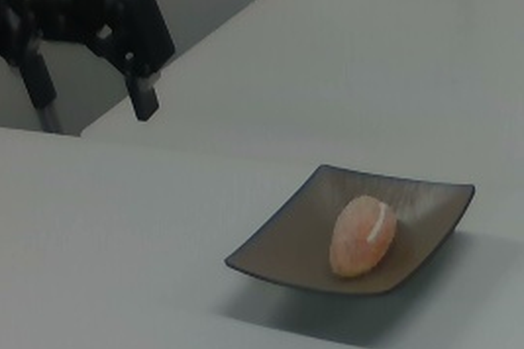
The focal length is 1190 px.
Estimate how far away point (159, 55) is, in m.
0.832
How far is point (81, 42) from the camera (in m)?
0.831
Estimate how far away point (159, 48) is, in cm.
83.6
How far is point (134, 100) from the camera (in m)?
0.857
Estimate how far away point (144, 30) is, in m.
0.814
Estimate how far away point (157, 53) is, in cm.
83.3
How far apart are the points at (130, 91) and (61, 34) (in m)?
0.062
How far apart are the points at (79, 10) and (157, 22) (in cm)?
5.4
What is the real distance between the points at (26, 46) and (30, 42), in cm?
0.5
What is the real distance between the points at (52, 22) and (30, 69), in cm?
6.1
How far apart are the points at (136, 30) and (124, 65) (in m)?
0.035
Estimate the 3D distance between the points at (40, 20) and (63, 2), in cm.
2.8
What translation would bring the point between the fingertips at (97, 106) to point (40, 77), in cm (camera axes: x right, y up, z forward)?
-4.3, 2.2, 0.3
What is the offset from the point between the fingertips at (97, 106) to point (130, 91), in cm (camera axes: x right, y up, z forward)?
3.3, 0.7, -4.1
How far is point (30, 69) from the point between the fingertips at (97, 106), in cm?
5.5
